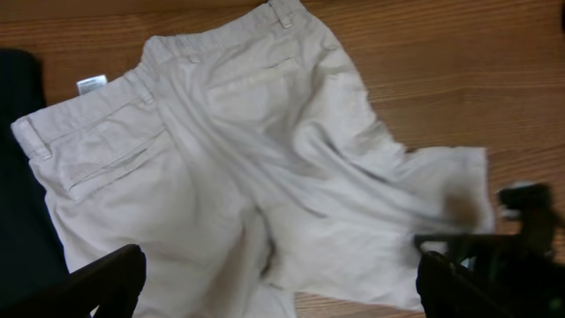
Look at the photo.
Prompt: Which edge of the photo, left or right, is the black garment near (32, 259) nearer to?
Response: left

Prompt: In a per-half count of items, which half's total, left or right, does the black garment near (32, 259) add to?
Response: left

